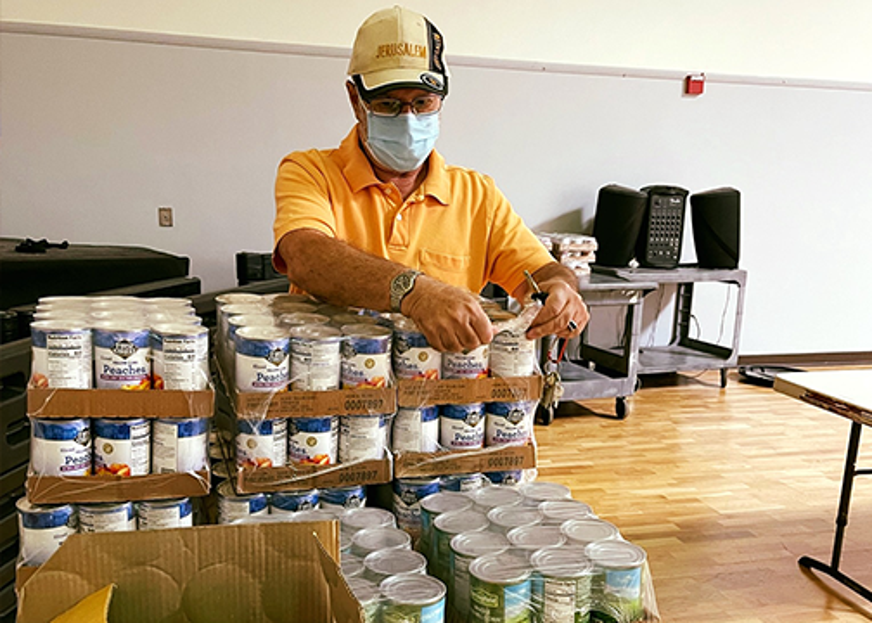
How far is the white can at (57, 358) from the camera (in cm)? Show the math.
Opposite edges: (61, 320), (61, 388)
True size ≈ 10.9 cm
Size in pixels = 388 - 320 = 68 px
Focal length ≈ 780 px
Depth = focal length · true size / size in pixels = 780 · 10.9 / 68 = 125.0 cm
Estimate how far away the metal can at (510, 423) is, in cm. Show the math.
Opposite edges: (484, 422), (533, 422)
True size ≈ 9.2 cm
Size in pixels = 533 - 484 = 49 px
Depth = focal length · true size / size in pixels = 780 · 9.2 / 49 = 146.4 cm
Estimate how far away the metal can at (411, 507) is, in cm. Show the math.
Opposite edges: (414, 478), (414, 538)
True size ≈ 11.2 cm
Size in pixels = 538 - 478 = 60 px
Depth = focal length · true size / size in pixels = 780 · 11.2 / 60 = 145.6 cm
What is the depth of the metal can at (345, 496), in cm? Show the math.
Opposite edges: (318, 500), (366, 496)
True size ≈ 8.8 cm
Size in pixels = √((366 - 318)² + (500 - 496)²) = 48 px
Depth = focal length · true size / size in pixels = 780 · 8.8 / 48 = 143.0 cm
